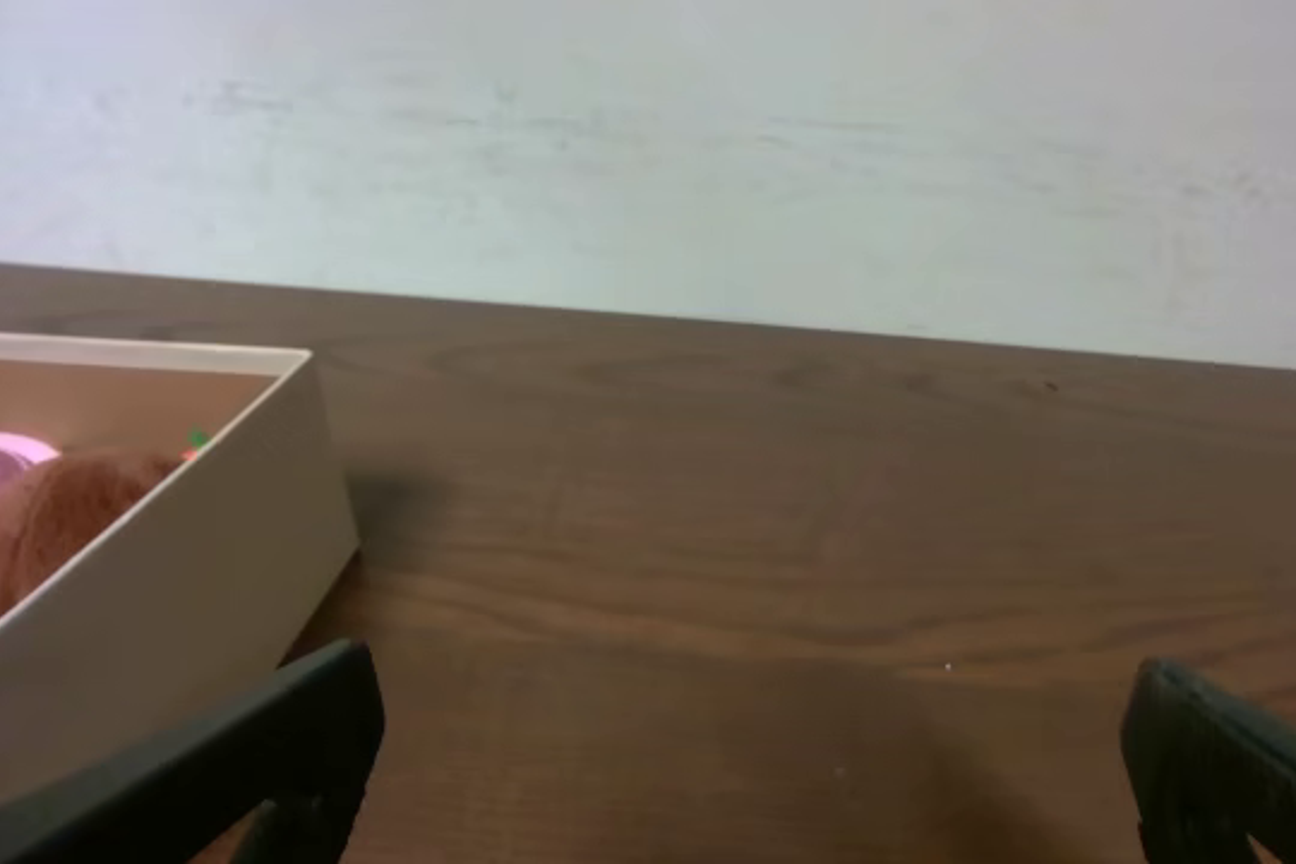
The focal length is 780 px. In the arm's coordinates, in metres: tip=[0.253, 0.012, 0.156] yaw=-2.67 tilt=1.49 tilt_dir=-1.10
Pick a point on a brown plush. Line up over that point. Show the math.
Brown plush: pixel (68, 495)
Going straight down, the gripper lands: below the picture
Error right in the picture ≈ -0.215 m
Error up in the picture ≈ 0.135 m
Picture right, in the arm's axes = (cos(yaw), sin(yaw)) = (cos(-2.67), sin(-2.67)) = (-0.891, -0.454)
Picture up, in the arm's axes = (-sin(yaw), cos(yaw)) = (0.454, -0.891)
Move = error right × picture right + error up × picture up = -0.215 × (-0.891, -0.454) + 0.135 × (0.454, -0.891) = (0.253, -0.023) m
Target = tip + move = (0.253, 0.012) + (0.253, -0.023) = (0.506, -0.011) m
Length of the move = √(0.253² + (-0.023)²) = 0.254 m
Lined up to begin with (within 0.02 m)? 0.254 ≥ 0.02, so no
